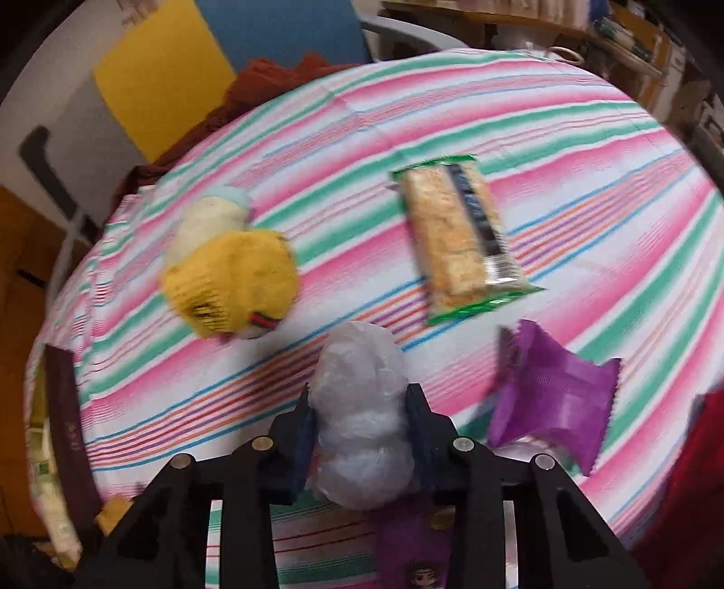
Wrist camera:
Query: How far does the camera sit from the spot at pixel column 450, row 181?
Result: Approx. 14.1 cm.
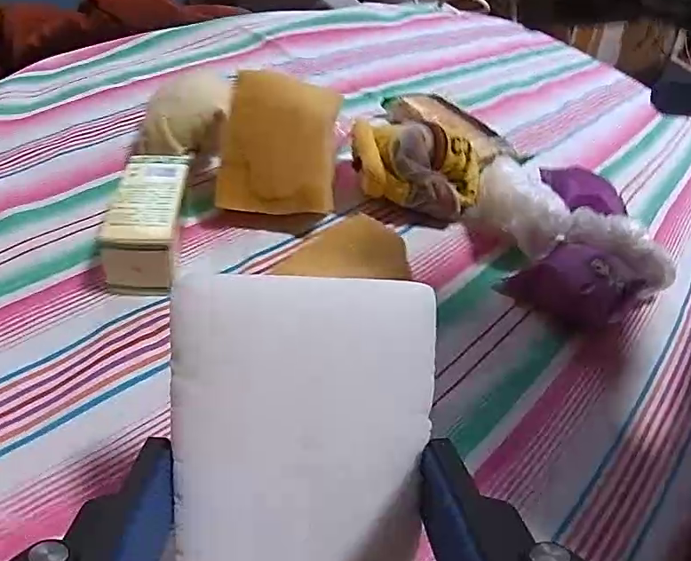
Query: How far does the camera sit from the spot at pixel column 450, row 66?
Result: Approx. 50.5 cm.
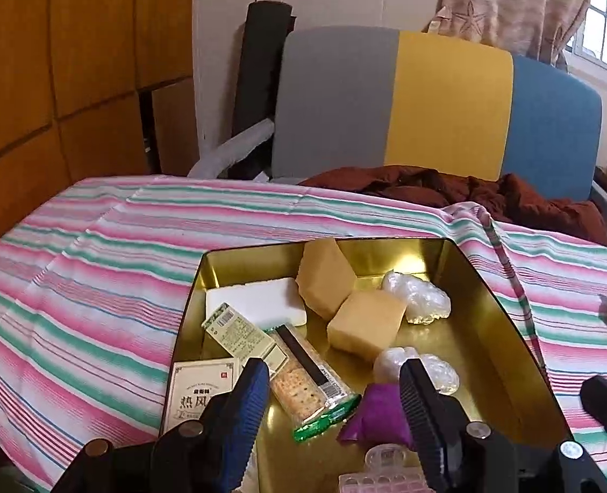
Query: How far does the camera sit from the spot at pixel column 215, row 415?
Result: Approx. 8.3 cm.
